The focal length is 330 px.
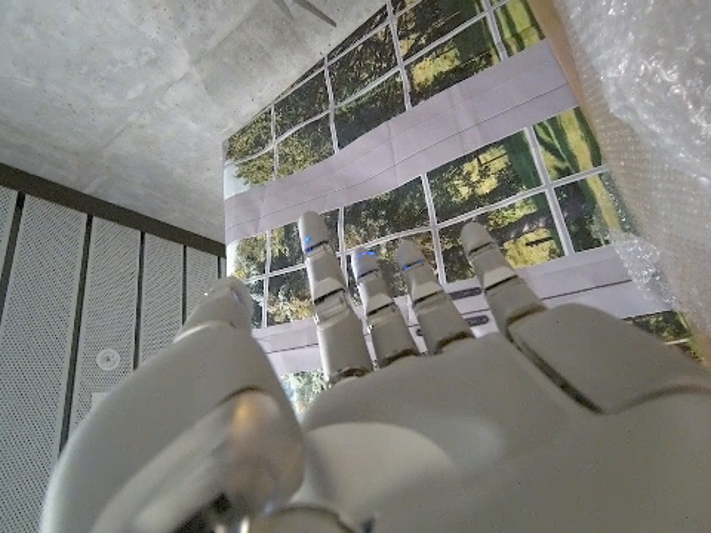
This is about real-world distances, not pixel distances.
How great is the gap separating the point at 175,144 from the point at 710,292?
139.3cm

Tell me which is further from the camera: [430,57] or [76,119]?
[76,119]

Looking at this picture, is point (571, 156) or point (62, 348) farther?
point (62, 348)

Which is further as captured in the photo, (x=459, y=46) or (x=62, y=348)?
(x=62, y=348)

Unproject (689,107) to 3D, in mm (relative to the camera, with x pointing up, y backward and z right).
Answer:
(89, -201, 204)

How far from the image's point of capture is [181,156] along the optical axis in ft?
4.094

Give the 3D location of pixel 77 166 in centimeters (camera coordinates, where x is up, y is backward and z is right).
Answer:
(33.4, -122.2, -101.3)

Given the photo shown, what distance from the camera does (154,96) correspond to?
3.380ft

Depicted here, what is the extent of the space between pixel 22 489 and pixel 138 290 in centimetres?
65.7

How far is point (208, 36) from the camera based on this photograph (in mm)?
898

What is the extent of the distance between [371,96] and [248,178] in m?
0.405

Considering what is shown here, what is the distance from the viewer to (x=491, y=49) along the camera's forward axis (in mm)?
671

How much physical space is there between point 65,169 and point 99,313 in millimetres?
498

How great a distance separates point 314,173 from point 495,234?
46.7 cm

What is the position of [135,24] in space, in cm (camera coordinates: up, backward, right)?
(56.2, -85.3, -55.6)

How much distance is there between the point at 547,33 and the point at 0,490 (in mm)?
1654

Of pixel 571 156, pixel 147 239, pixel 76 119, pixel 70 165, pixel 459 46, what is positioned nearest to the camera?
pixel 571 156

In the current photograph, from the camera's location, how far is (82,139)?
1127 millimetres

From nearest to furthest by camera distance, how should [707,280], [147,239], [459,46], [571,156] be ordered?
1. [707,280]
2. [571,156]
3. [459,46]
4. [147,239]

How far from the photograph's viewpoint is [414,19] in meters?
0.792

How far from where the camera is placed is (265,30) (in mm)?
907

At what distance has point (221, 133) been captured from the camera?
118.6 cm

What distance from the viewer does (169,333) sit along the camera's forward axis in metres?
1.412
